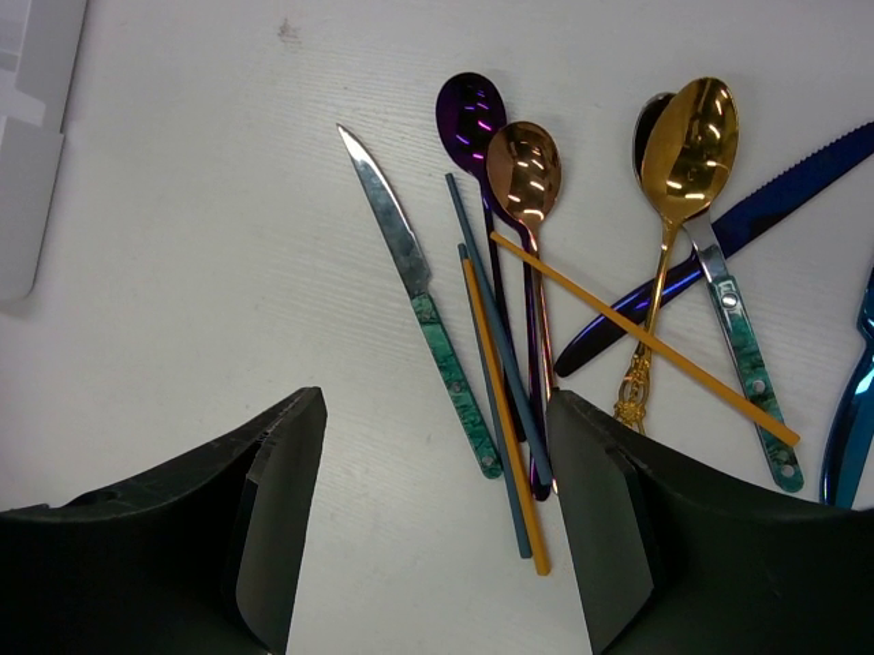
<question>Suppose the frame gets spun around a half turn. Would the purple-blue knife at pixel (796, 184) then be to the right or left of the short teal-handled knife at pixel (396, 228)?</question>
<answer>left</answer>
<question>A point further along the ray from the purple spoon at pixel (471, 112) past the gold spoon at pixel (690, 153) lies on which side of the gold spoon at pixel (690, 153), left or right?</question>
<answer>right</answer>
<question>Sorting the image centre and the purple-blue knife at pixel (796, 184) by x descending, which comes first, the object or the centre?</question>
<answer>the object</answer>
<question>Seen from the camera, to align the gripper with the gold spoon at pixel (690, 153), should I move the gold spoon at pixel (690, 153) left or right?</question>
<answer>left</answer>
